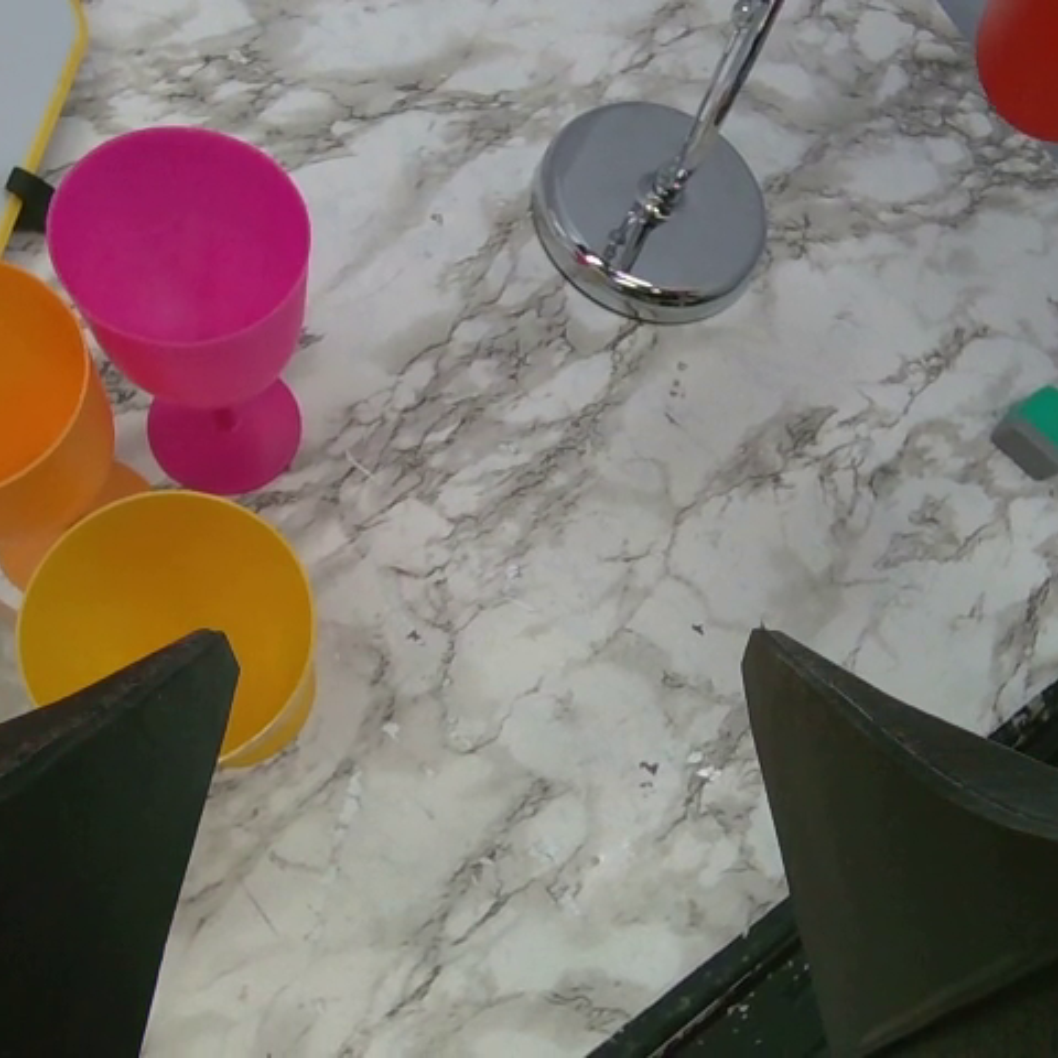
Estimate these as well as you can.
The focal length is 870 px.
Q: which is wider irl, the small green block at 1041,430 or the pink goblet?
A: pink goblet
Q: Look at the small green block at 1041,430: is the pink goblet to its left or its right in the photo?
A: left
Q: So in this shot, is the yellow cup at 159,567 right or left of the small green block at 1041,430?
A: left
Q: If the small green block at 1041,430 is the reference, is the pink goblet closer to the camera or farther away?
A: closer
Q: Is the yellow cup a place that the small green block at 1041,430 reaches by moving closer to the camera or farther from the camera?
A: closer
Q: The pink goblet stays where it is. Does the yellow cup need to move up or down in the image to get there?
A: up
